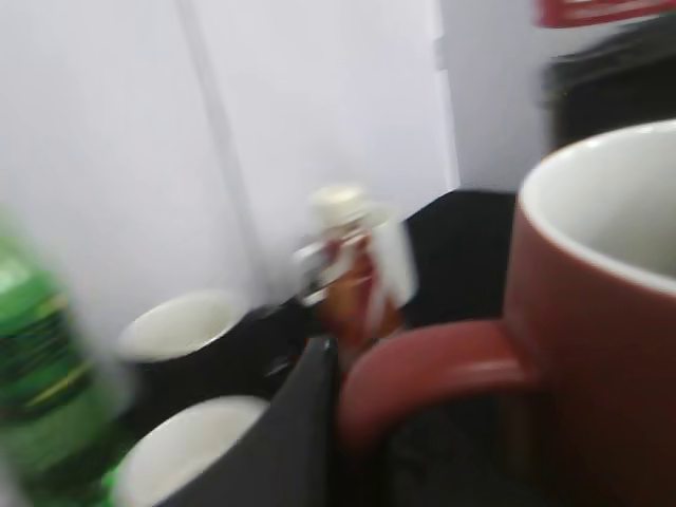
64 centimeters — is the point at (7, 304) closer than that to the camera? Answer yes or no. Yes
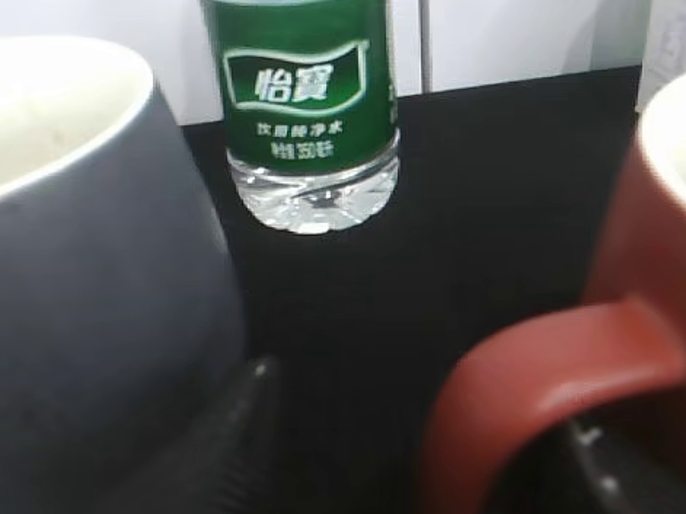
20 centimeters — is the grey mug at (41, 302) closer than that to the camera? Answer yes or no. Yes
